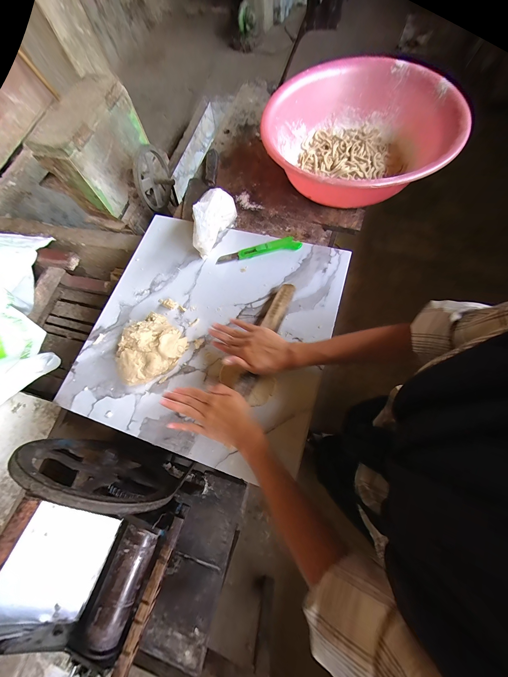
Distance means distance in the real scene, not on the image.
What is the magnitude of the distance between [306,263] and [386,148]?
392 millimetres

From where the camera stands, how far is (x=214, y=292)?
0.522m

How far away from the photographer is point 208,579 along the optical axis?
539 millimetres

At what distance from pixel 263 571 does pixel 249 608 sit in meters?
0.128

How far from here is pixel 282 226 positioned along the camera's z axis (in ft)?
1.881

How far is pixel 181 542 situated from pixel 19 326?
0.771 meters

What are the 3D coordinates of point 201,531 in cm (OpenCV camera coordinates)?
(-12.5, 46.5, 56.8)

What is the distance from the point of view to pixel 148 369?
0.433 m

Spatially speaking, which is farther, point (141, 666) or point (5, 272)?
point (5, 272)

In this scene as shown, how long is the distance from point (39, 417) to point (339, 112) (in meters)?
1.190

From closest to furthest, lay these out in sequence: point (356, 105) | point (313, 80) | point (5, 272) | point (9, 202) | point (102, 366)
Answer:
point (102, 366) → point (313, 80) → point (356, 105) → point (5, 272) → point (9, 202)

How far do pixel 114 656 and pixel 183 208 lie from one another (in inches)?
33.06

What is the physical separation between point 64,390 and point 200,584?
52.8 centimetres

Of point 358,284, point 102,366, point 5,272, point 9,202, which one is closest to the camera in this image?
point 102,366

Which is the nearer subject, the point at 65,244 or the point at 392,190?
the point at 392,190

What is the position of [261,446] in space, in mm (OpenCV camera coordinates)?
(12, 162, 354)

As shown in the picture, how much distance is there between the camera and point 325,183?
17.85 inches

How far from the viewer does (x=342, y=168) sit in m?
0.579

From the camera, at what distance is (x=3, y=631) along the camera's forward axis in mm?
319

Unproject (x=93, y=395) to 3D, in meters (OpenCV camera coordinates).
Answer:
(-0.322, 0.115, 0.473)

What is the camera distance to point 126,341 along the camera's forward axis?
1.433ft

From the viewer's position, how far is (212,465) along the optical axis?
41.2cm

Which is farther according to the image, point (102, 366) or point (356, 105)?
point (356, 105)
